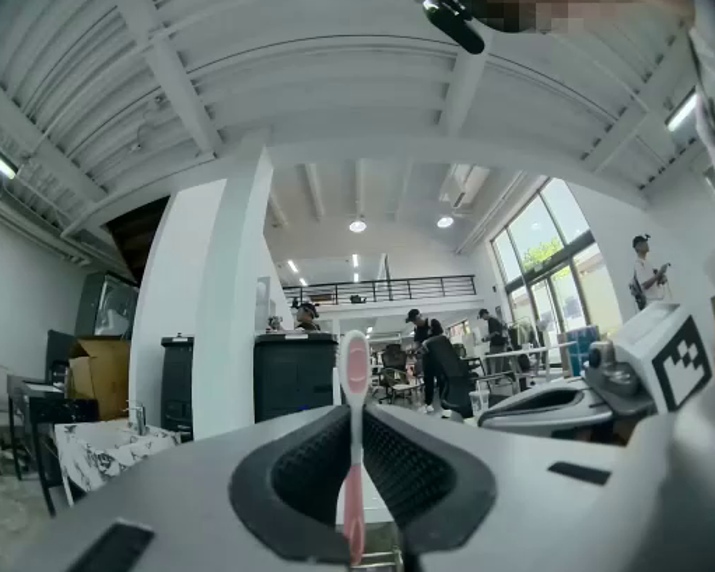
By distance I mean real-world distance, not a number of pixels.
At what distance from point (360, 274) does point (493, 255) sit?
422.5 centimetres

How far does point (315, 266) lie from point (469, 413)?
6.173 meters

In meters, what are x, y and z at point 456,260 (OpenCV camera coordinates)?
(3.362, -0.875, 6.795)

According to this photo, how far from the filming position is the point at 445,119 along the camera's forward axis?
4.457ft

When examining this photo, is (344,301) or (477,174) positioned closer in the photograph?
(477,174)

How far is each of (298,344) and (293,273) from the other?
591.9cm

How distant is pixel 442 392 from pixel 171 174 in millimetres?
3029

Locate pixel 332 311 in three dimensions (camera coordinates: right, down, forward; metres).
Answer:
(-0.761, 0.762, 6.303)

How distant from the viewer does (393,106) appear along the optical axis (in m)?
1.430

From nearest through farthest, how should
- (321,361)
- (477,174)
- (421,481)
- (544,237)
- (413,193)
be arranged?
(421,481), (321,361), (544,237), (477,174), (413,193)

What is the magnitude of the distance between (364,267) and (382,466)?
673.5 cm

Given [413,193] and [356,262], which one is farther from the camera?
[356,262]

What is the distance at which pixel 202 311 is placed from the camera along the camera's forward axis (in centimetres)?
89.0

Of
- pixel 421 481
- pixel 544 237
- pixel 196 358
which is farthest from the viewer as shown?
pixel 544 237

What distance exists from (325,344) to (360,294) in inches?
210.43

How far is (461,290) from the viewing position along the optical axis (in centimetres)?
650.7

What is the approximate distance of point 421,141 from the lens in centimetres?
142.4

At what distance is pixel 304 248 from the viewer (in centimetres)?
647.1

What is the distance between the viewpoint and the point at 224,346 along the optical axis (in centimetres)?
83.9

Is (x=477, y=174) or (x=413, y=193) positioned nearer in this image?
(x=477, y=174)

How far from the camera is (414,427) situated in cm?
7.7

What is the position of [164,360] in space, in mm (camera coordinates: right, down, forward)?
(-1331, 496, 1091)

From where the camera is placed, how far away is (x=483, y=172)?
457.8 cm
